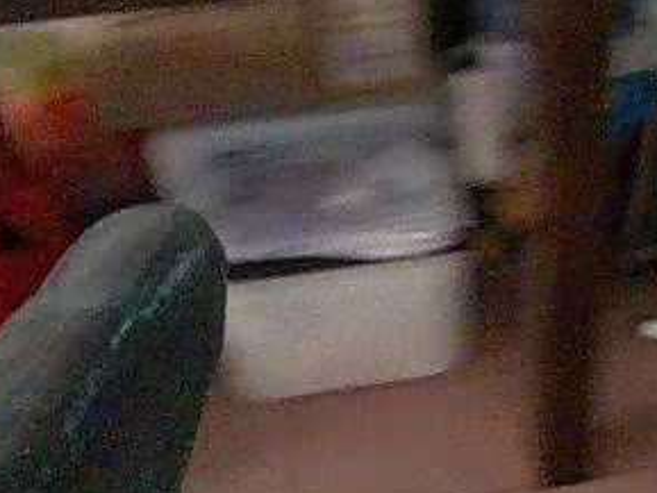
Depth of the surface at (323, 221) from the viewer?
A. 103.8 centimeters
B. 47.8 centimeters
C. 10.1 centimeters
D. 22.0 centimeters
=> A.
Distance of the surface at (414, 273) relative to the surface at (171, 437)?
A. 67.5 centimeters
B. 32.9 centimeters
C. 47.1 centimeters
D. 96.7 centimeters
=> D.
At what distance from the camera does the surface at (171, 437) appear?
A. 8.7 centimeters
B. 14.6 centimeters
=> A.
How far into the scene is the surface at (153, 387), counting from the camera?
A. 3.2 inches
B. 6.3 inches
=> A.
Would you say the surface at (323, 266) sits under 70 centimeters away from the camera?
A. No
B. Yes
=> A.
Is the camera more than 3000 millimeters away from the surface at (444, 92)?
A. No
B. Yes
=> A.
